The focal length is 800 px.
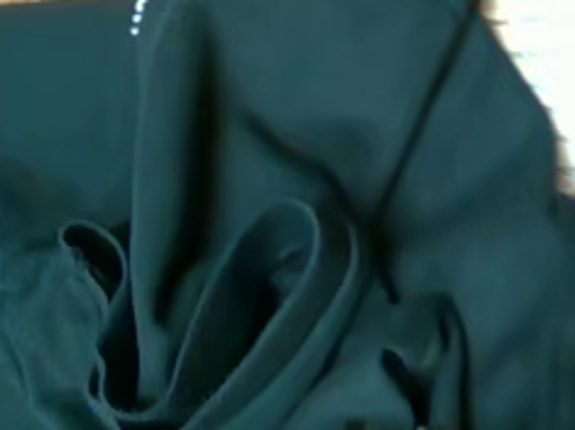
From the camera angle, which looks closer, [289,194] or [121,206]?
[289,194]

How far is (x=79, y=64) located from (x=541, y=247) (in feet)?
0.594

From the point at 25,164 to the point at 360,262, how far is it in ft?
0.500

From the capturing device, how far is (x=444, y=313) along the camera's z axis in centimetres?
21.4

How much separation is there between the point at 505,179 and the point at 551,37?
0.042 meters

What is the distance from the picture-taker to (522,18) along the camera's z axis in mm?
217

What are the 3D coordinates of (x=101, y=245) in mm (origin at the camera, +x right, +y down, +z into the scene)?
(-63, 10, 284)

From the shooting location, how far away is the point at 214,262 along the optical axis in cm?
24.8

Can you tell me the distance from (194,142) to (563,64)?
111mm

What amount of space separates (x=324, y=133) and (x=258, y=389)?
76 mm

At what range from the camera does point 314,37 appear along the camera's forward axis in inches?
9.09

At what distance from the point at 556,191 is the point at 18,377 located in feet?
0.672

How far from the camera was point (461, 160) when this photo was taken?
0.221 metres

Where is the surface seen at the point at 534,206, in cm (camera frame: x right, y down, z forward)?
(6.6, -0.2, 20.4)

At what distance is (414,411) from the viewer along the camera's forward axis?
211mm

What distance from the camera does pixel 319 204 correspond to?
228mm

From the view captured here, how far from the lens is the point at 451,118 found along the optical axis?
0.726ft

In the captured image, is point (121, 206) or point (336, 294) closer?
point (336, 294)

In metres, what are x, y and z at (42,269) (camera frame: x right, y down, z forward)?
(-0.086, 0.019, 0.299)

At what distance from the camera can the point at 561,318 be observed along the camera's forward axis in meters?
0.193

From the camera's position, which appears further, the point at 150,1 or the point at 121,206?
the point at 121,206

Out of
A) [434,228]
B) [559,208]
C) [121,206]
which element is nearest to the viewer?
[559,208]

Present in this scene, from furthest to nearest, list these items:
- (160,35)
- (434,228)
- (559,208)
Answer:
(160,35)
(434,228)
(559,208)
